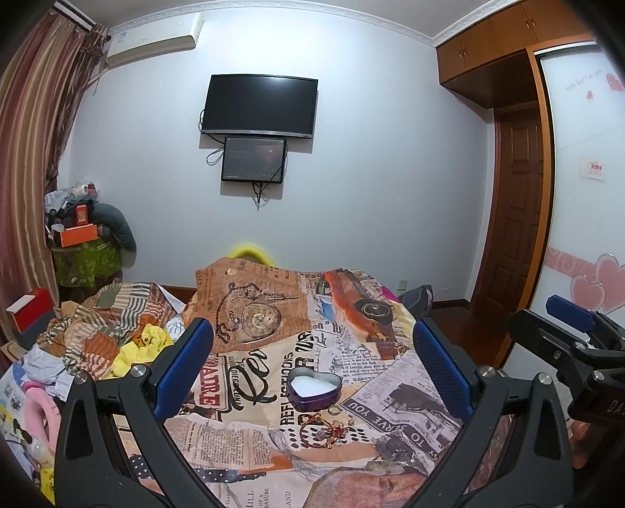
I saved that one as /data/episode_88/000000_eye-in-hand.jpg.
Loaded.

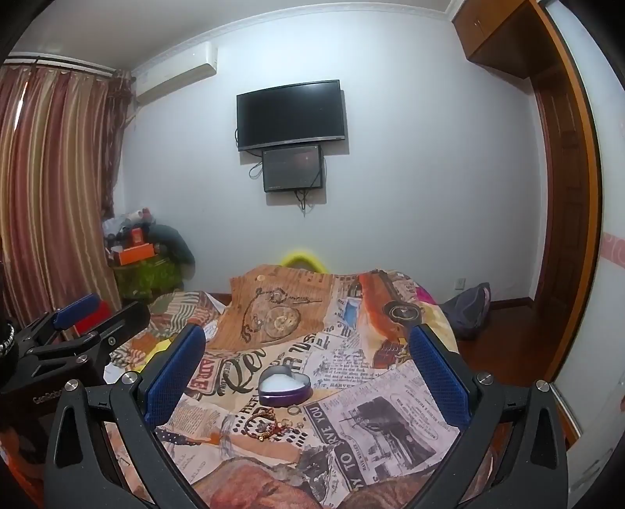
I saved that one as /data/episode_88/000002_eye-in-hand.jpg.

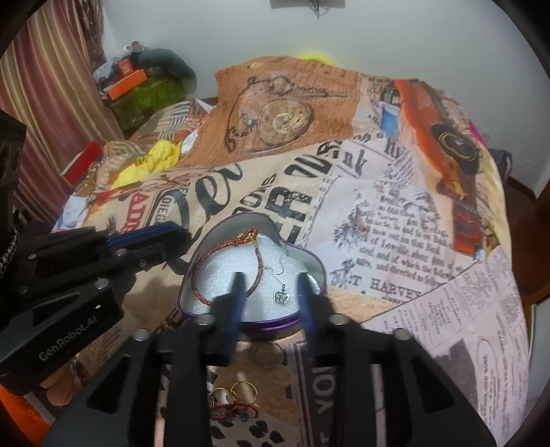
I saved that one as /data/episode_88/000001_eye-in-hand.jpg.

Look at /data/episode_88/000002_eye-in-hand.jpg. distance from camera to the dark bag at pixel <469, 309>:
129 centimetres
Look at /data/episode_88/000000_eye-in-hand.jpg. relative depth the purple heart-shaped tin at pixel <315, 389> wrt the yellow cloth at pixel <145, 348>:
-12 centimetres
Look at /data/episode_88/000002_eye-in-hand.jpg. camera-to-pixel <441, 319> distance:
74 centimetres
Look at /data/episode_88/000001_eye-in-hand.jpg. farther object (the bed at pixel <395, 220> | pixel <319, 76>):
pixel <319, 76>
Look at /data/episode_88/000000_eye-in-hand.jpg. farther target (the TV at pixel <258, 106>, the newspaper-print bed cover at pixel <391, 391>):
the TV
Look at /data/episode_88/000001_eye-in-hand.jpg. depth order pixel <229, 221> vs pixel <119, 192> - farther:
pixel <119, 192>
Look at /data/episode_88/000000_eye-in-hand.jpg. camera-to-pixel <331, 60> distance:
134 centimetres
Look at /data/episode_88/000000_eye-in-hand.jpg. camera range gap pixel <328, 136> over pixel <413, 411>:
119 centimetres
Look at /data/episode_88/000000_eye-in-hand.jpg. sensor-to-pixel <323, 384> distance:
40 centimetres
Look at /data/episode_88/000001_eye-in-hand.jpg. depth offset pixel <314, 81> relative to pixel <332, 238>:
25 centimetres
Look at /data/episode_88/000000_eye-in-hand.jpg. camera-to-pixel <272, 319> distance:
74 centimetres
